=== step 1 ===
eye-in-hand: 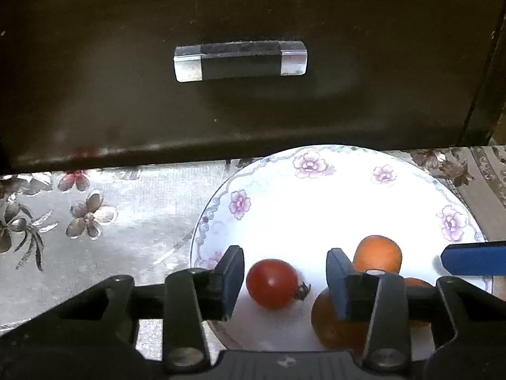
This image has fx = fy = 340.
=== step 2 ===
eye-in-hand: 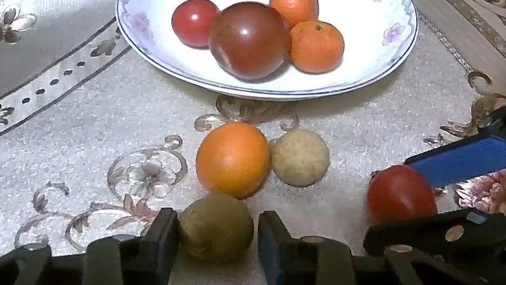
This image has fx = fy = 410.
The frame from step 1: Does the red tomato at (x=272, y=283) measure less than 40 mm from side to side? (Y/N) Y
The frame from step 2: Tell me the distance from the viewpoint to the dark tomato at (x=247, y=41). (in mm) Around 196 mm.
